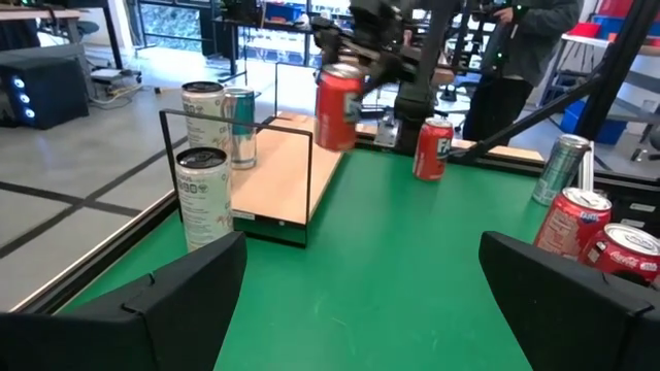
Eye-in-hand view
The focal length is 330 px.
fingertips → the silver can at column 202, row 165 ... 295 millimeters
Up/down (gripper camera) from the gripper's centerline to the red can at column 340, row 83 ... up
the red can at column 340, row 83 approach depth from the gripper tips ... 382 millimeters
